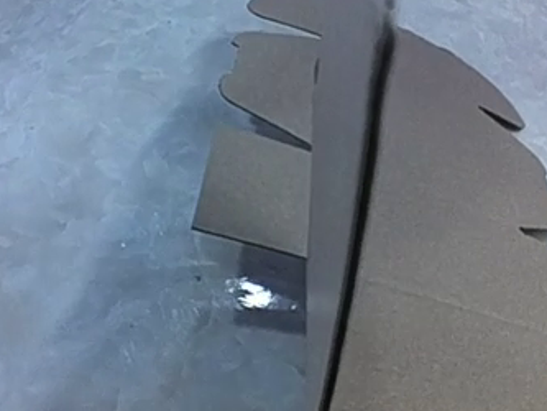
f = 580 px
The distance from the camera to the point at <307, 61> is 35.5 cm.
The point at <445, 76> lies at roughly 36.5 cm from the camera.
From the lens, the point at <546, 38> is about 42.4 cm away.
From the viewpoint of this photo, the point at <102, 69> is 34.1 cm away.
From where the picture was taken, the point at <125, 191> is about 28.0 cm away.
Going straight from the point at <101, 66> to the point at <102, 69> covers 0.3 cm.
The photo places the point at <434, 252> at a depth of 26.0 cm.
